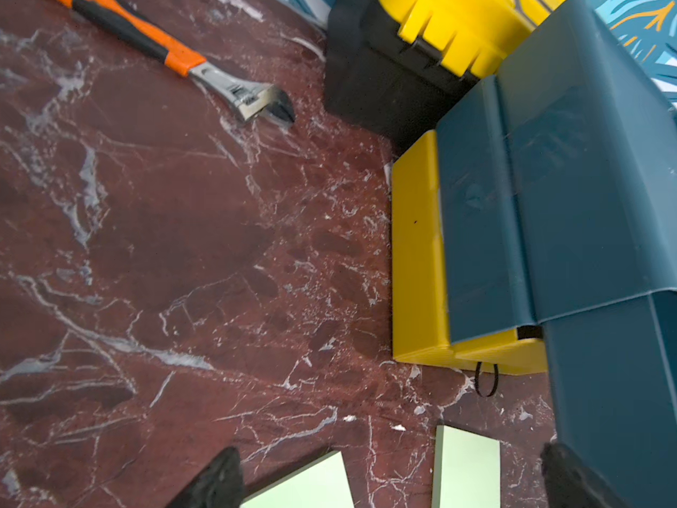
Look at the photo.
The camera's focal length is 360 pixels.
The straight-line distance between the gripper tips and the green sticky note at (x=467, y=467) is 282 millimeters.
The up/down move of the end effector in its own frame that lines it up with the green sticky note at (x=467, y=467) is 226 millimeters down.
